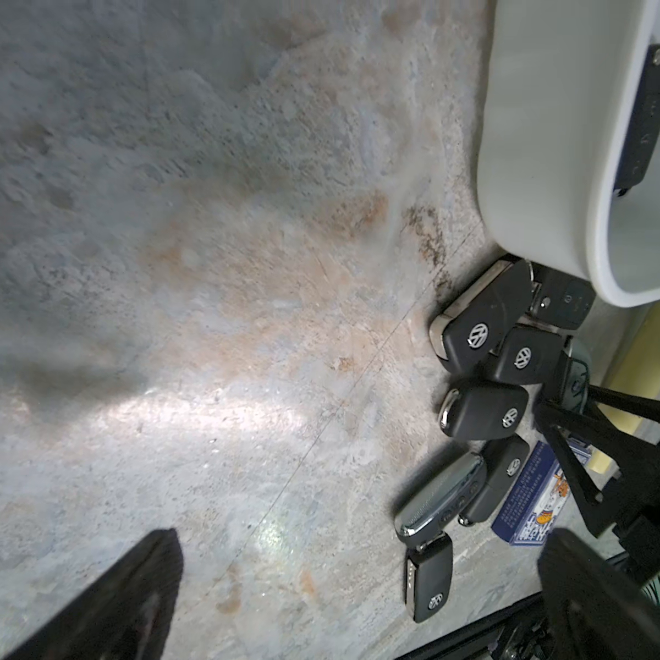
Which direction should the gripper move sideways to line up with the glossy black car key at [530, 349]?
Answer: right
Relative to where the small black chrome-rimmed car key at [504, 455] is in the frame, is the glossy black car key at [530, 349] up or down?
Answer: up
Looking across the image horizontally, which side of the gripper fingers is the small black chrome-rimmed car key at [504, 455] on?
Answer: right
